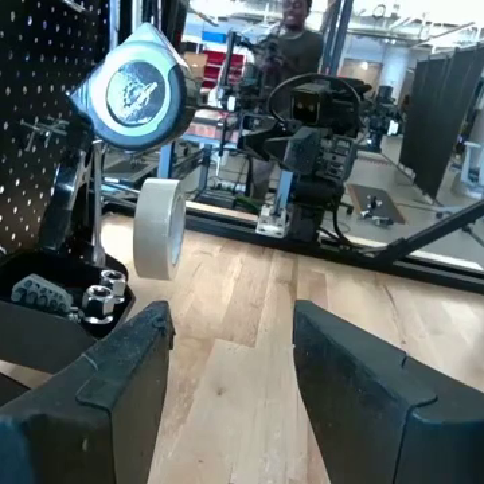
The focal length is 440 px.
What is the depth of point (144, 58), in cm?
23.5
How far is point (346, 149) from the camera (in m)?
0.56
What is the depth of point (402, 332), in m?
0.56
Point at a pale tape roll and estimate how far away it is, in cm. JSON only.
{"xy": [159, 219], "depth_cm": 44.4}
